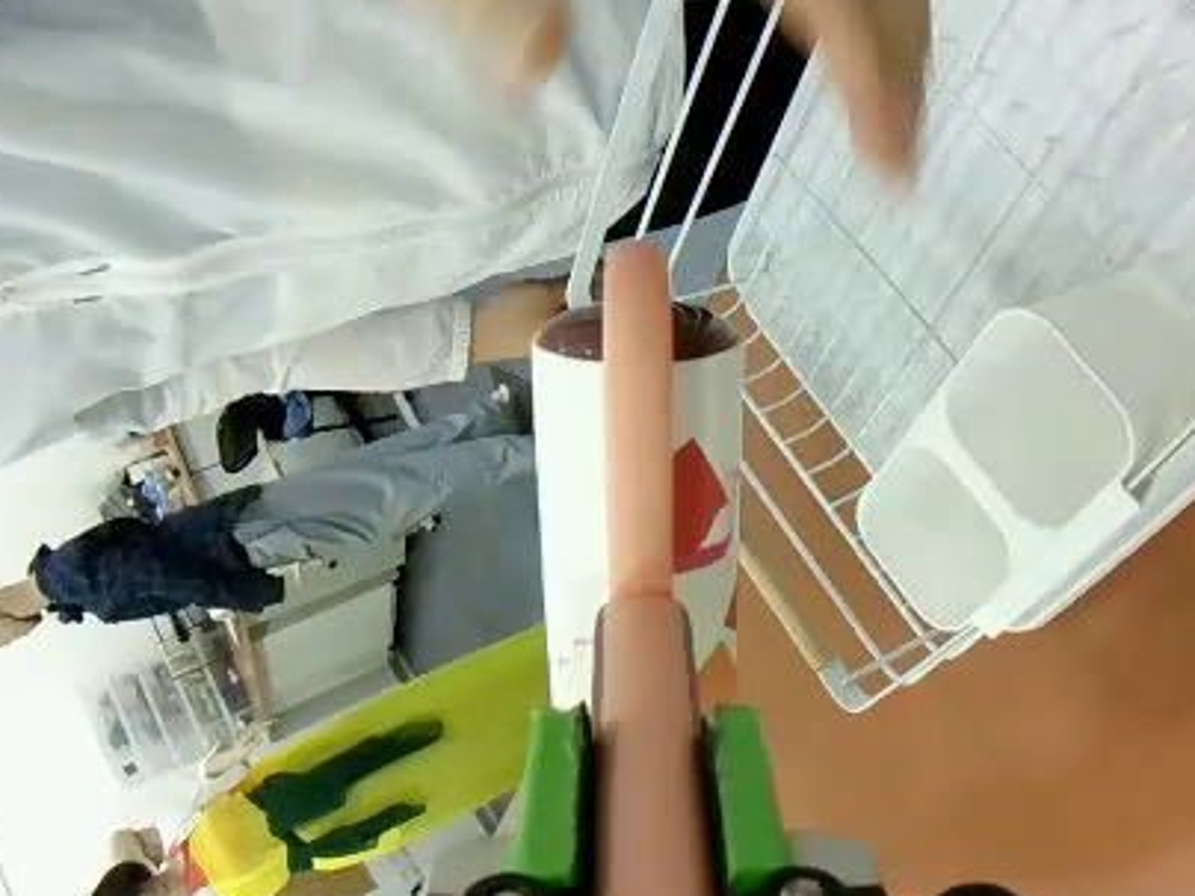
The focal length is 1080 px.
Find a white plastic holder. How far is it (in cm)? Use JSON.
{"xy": [1075, 388], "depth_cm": 37.7}
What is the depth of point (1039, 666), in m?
0.641
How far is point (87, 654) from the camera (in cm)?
530.8
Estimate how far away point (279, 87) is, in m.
0.534
